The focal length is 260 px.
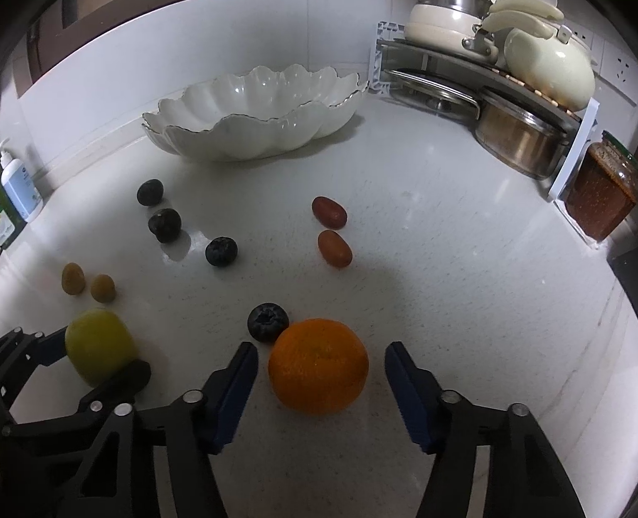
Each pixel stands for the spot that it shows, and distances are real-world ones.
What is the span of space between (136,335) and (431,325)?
19.1 centimetres

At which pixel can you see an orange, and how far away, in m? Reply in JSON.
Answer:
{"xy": [317, 365], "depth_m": 0.096}

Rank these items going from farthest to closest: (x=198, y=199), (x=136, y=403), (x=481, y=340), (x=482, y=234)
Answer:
1. (x=198, y=199)
2. (x=482, y=234)
3. (x=481, y=340)
4. (x=136, y=403)

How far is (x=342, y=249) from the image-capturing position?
6.24 inches

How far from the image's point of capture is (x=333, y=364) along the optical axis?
0.316 feet

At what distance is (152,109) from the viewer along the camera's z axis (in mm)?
336

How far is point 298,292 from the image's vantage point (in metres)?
0.155

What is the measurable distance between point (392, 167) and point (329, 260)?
0.483 feet

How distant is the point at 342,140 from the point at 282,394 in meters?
0.279

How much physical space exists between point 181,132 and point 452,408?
251mm

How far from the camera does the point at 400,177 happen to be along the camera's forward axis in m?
0.237

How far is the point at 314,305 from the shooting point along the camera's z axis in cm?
14.9

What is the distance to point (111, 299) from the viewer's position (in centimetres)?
14.9

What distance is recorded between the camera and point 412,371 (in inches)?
3.30

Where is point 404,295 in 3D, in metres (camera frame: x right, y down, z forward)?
(0.053, 0.022, 0.153)

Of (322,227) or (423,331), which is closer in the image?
(423,331)

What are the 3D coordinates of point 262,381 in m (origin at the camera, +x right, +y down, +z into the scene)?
(-0.030, 0.064, 0.120)

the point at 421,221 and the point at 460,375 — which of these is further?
the point at 421,221

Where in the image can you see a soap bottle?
(20, 190)
